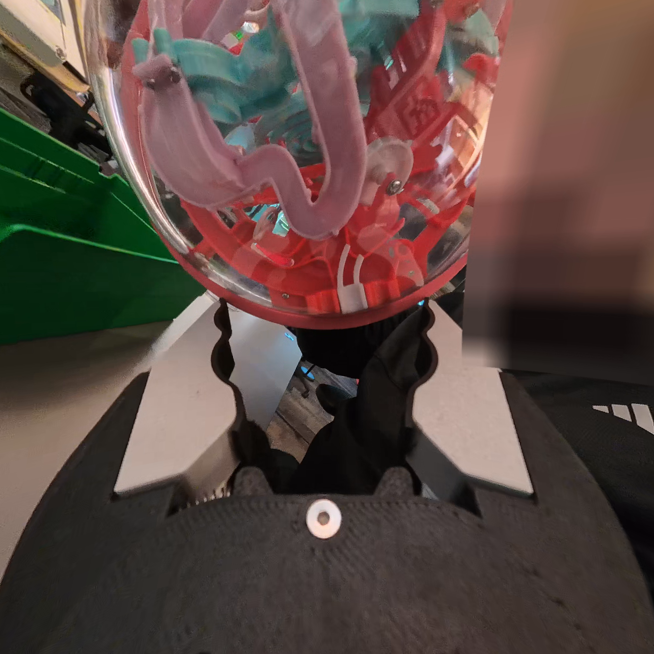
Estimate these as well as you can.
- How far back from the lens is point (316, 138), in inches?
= 2.8
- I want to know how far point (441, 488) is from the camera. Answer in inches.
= 2.6
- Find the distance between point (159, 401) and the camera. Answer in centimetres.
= 7.6
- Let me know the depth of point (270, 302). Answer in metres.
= 0.106
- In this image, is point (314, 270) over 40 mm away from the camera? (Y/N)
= Y
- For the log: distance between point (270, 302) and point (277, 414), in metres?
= 2.020
